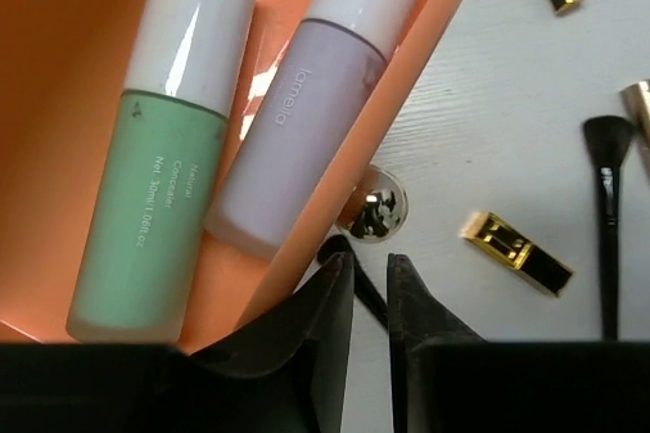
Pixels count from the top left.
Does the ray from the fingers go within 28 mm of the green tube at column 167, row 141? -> no
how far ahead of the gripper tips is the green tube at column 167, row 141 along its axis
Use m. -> 0.020 m
